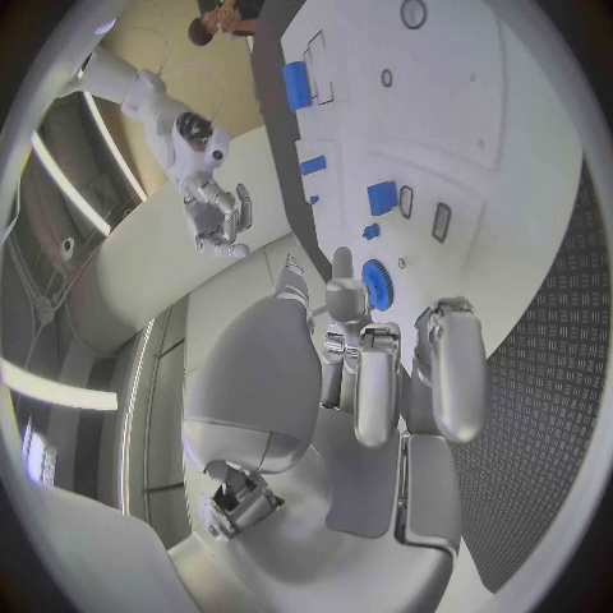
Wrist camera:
Q: Is the gear located at (x=378, y=282) less than 19 inches away from where the picture was taken?
A: yes
Q: Camera-to-pixel (x=290, y=171) range? A rough figure will do. Say it as you would aloud.
A: eighteen inches
Q: Depth ordering question: pixel (x=300, y=158) in front of pixel (x=415, y=304) relative to the camera?
A: no
Q: How distant is pixel (x=405, y=234) from pixel (x=157, y=312)? A rough figure will do. Say it as you would aloud.
A: seventy-four inches
Q: Which one is more distant from the lens: pixel (x=157, y=312) or pixel (x=431, y=279)?
A: pixel (x=157, y=312)
Q: Along the viewing direction, how far away is pixel (x=434, y=261)? A rough figure will do. Say it as you would aloud.
A: five inches
Q: Find the distance between the gear located at (x=378, y=282) and pixel (x=415, y=304). A rough figure will do. Say it as you would aloud.
A: two inches
Q: So how far is pixel (x=434, y=261) from pixel (x=300, y=158)? A rough figure will do. Say it as you would aloud.
A: twelve inches
